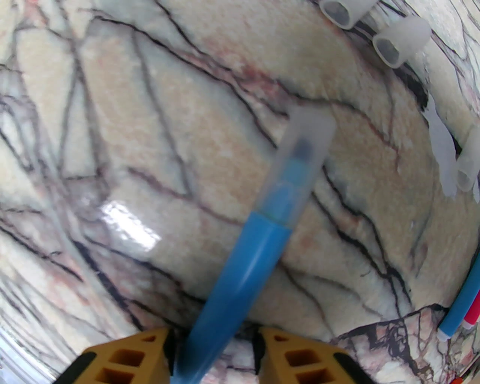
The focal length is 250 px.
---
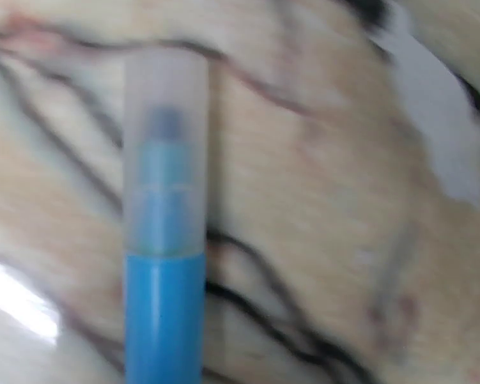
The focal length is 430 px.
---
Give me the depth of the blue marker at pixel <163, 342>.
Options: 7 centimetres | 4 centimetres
7 centimetres
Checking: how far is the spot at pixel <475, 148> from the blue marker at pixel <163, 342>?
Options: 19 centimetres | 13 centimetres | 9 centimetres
9 centimetres
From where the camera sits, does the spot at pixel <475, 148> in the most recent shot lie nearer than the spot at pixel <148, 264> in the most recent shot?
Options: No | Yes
No
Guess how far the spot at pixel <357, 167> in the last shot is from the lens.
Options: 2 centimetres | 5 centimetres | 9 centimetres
9 centimetres
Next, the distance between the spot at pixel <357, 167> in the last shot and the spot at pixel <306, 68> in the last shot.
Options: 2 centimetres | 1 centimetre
2 centimetres
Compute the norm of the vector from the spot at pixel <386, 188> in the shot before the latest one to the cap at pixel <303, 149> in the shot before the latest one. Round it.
4 centimetres
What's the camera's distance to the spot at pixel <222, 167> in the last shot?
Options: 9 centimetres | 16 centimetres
9 centimetres
